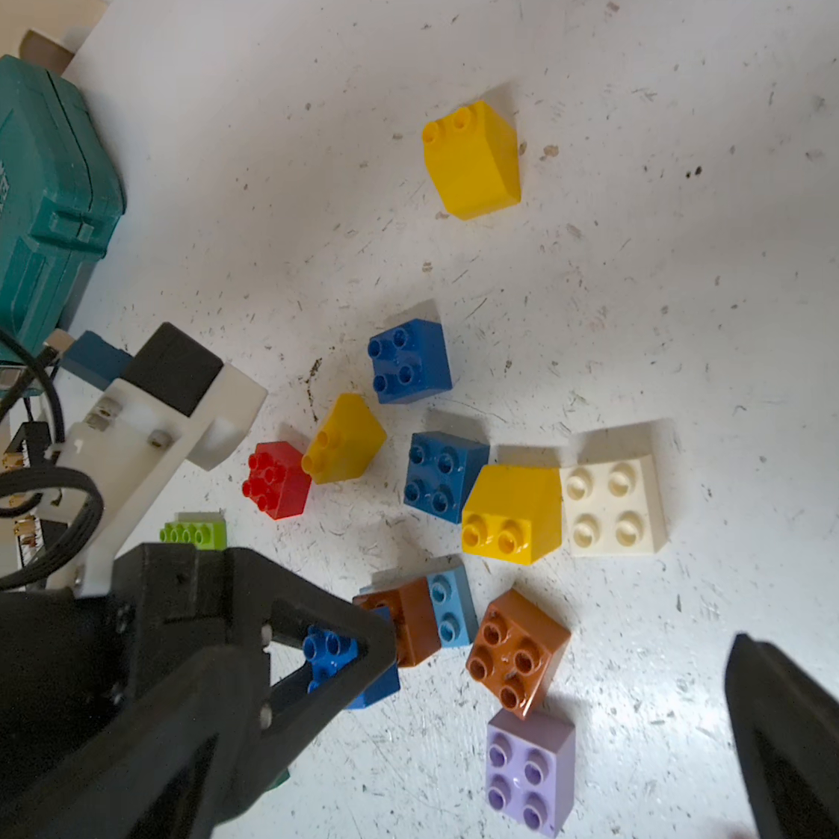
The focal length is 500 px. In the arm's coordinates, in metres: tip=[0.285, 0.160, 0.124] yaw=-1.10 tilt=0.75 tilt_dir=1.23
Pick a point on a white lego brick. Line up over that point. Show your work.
White lego brick: at (611, 492)
Where the gripper would land: (630, 560)
Error right in the picture ≈ -0.006 m
Error up in the picture ≈ 0.022 m
Picture right, in the arm's axes = (cos(yaw), sin(yaw)) = (cos(-1.10), sin(-1.10)) = (0.454, -0.891)
Picture up, in the arm's axes = (-sin(yaw), cos(yaw)) = (0.891, 0.454)
Move = error right · picture right + error up · picture up = -0.006 · (0.454, -0.891) + 0.022 · (0.891, 0.454) = (0.017, 0.015) m
Target = tip + move = (0.285, 0.160) + (0.017, 0.015) = (0.302, 0.175) m
Distance to move = √(0.017² + 0.015²) = 0.023 m
Lined up to begin with (within 0.02 m)? 0.023 ≥ 0.02, so no
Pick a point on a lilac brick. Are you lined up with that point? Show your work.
Lilac brick: at (527, 748)
Where the gripper would land: (630, 560)
Error right in the picture ≈ -0.042 m
Error up in the picture ≈ -0.075 m
Picture right, in the arm's axes = (cos(yaw), sin(yaw)) = (cos(-1.10), sin(-1.10)) = (0.454, -0.891)
Picture up, in the arm's axes = (-sin(yaw), cos(yaw)) = (0.891, 0.454)
Move = error right · picture right + error up · picture up = -0.042 · (0.454, -0.891) + (-0.075) · (0.891, 0.454) = (-0.086, 0.003) m
Target = tip + move = (0.285, 0.160) + (-0.086, 0.003) = (0.199, 0.163) m
Distance to move = √((-0.086)² + 0.003²) = 0.086 m
Lined up (within 0.02 m)? 0.086 ≥ 0.02, so no
